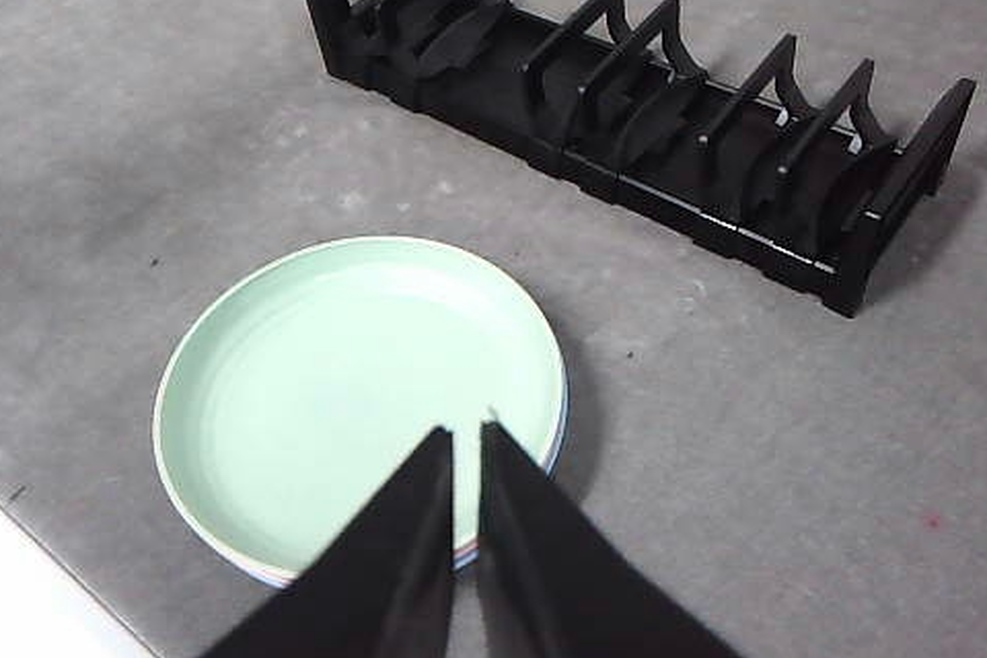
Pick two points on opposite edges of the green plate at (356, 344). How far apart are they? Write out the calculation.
Real span ≈ 20.6 cm
Edge pixels: (154, 429), (565, 382)
Span in pixels = √((565 − 154)² + (429 − 382)²) = 414 px
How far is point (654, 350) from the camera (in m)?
0.497
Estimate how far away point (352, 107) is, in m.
0.658
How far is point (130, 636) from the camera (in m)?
0.433
